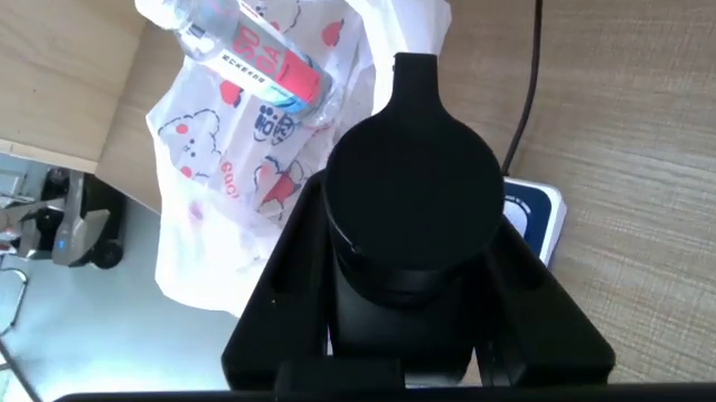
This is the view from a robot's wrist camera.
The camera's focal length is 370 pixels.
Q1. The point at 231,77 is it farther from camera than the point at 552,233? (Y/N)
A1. Y

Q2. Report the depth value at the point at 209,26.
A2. 25.7 cm

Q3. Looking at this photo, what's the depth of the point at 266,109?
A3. 41.2 cm

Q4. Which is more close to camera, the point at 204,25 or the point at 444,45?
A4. the point at 204,25

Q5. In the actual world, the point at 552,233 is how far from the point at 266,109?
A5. 31.8 cm

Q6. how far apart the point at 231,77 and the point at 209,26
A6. 4.5 cm

